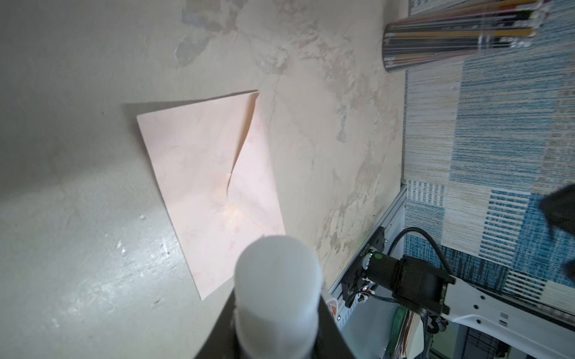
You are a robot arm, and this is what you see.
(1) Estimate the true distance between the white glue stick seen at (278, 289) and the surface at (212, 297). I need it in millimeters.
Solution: Approximately 183 millimeters
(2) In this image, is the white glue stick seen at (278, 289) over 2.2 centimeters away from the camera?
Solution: Yes
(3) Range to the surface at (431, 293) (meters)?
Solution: Approximately 0.344 meters
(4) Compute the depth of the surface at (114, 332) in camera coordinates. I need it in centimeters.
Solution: Approximately 14.5 centimeters
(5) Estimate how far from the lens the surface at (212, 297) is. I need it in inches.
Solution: Approximately 7.8 inches
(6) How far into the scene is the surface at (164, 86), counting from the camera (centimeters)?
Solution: Approximately 14.6 centimeters
